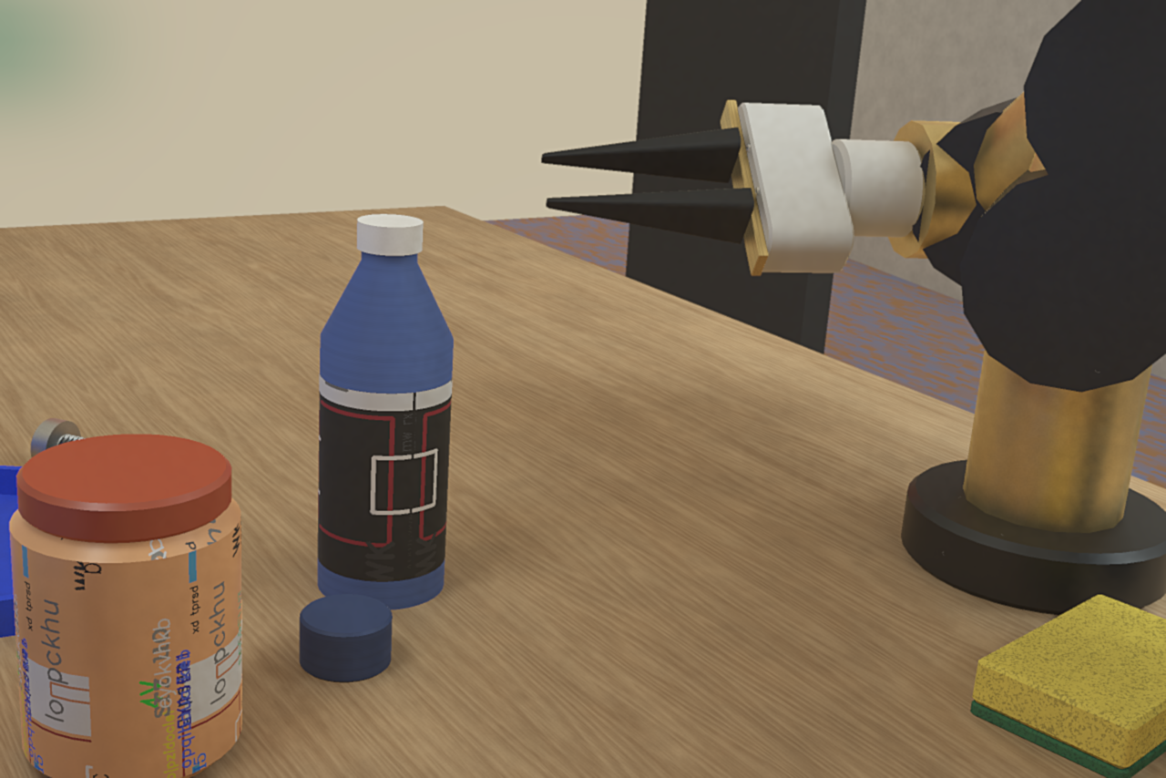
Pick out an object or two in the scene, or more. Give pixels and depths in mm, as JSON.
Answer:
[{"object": "jar", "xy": [127, 608], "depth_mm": 505}]

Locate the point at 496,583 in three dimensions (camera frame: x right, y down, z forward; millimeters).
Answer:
(-43, 98, 725)

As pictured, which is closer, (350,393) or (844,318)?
(350,393)

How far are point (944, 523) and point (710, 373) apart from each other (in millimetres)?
371

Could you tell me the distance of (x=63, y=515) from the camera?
498mm

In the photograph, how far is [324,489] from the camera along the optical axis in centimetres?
68.3

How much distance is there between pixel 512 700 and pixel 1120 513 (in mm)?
355

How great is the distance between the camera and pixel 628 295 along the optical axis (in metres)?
1.325

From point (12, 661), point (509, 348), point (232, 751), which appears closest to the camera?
point (232, 751)

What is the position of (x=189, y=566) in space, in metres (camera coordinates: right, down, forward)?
(-0.140, 0.063, 0.513)

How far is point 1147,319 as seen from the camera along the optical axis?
685 millimetres

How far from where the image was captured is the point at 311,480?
0.840m

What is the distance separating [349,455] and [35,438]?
0.248 metres

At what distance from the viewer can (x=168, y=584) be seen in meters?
0.509

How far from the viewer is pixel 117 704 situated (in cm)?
51.5

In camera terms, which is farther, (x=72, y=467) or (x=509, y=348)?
(x=509, y=348)

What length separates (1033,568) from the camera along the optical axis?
72.4cm

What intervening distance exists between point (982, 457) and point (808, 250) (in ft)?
0.523
